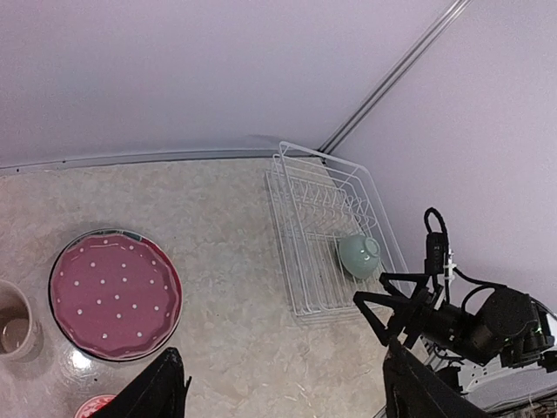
How far does the spot at pixel 261,321 lie from the point of view of this shot? In meters, please. Just the number. Answer: 0.559
How do the spot at pixel 327,97 and the spot at pixel 136,183 compare, which is closer to the camera? Answer: spot at pixel 136,183
Give an estimate of the distance between the spot at pixel 533,91 and the spot at pixel 426,316. In meters, please. Just the number. Answer: 0.626
Can you measure the spot at pixel 512,329 to the spot at pixel 327,97? In meters, please. Just the number. Answer: 0.704
Which is nearer to the camera, would you say: the spot at pixel 533,91 or the spot at pixel 512,329? Answer: spot at pixel 512,329
